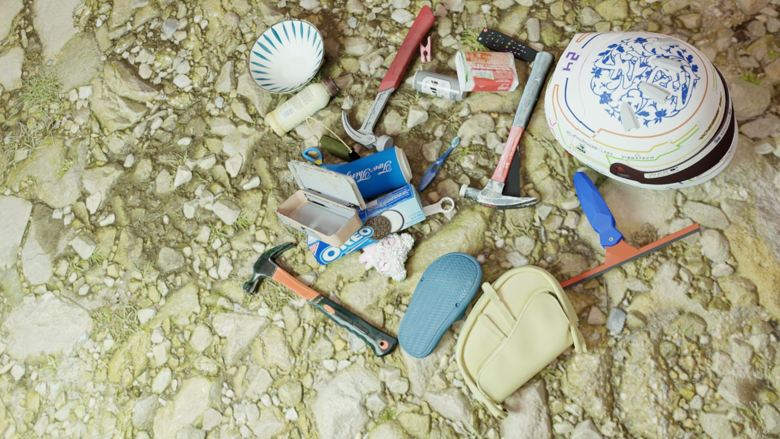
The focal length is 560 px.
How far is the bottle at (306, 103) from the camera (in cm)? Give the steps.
Edge pixels: (271, 127), (335, 83)
True size ≈ 16.6 cm
Size in pixels = √((335 - 271)² + (127 - 83)²) = 78 px
Depth = focal length × true size / size in pixels = 560 × 16.6 / 78 = 119.2 cm
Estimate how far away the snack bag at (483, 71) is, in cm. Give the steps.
Edge pixels: (456, 71), (516, 71)
True size ≈ 11.6 cm
Size in pixels = 516 - 456 = 60 px
Depth = focal length × true size / size in pixels = 560 × 11.6 / 60 = 108.3 cm
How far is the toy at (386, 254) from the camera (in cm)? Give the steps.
Edge pixels: (359, 257), (407, 257)
True size ≈ 9.3 cm
Size in pixels = 407 - 359 = 48 px
Depth = focal length × true size / size in pixels = 560 × 9.3 / 48 = 108.5 cm
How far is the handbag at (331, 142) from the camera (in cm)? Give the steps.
Edge pixels: (305, 119), (354, 160)
True size ≈ 12.3 cm
Size in pixels = √((354 - 305)² + (160 - 119)²) = 64 px
Depth = focal length × true size / size in pixels = 560 × 12.3 / 64 = 107.6 cm
